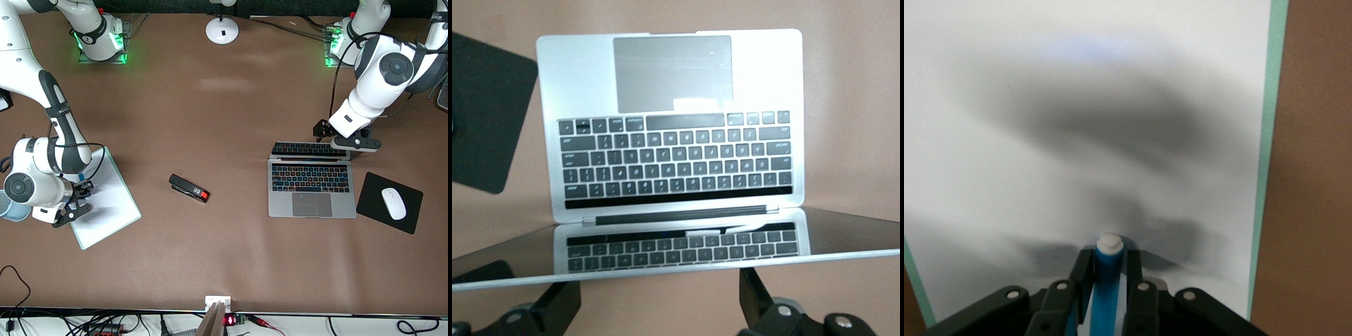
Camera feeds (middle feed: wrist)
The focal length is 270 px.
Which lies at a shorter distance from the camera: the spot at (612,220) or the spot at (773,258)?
The spot at (773,258)
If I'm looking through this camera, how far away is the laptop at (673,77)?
Approx. 31.0 centimetres
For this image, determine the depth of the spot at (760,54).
Approx. 31.5 centimetres
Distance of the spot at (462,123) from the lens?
Approx. 30.5 centimetres
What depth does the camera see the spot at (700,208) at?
Approx. 32.7 centimetres
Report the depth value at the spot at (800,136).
Approx. 32.7 centimetres
